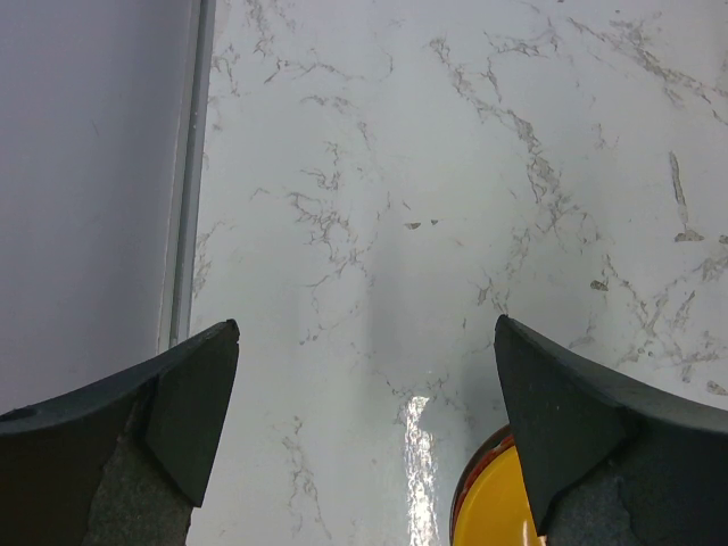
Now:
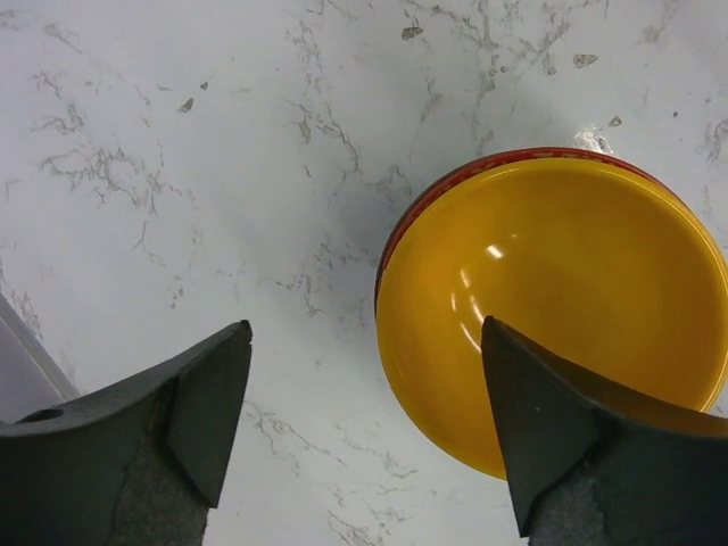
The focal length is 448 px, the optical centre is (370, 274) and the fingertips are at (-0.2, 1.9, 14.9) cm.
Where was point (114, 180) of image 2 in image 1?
[328, 235]
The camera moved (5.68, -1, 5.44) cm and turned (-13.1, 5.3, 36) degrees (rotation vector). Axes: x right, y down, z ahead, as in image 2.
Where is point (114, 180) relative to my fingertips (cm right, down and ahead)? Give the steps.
In image 1: (328, 235)
Lens distortion: small
With the camera's turn undone = (328, 235) rotated by (13.1, -5.3, -36) degrees = (238, 181)
Shift in x = 238 - 114 = 124 px
Pixels from centre = 238 - 370 = -132 px
Depth = (focal length * move right - pixels from centre * move ahead) / shift = (448 * 5.68 - (-132) * 5.44) / 124 = (2544.64 - (-718.08)) / 124 = 3262.72 / 124 = 26.3 cm
Right of the camera ≈ -15.2 cm
Down from the camera ≈ -5.6 cm
From the fingertips = (right, down, depth) - fingertips = (-15.2, -5.6, 26.3) - (-0.2, 1.9, 14.9) = (-15.0, -7.5, 11.4) cm
Would closing now pinch that exact spot? no
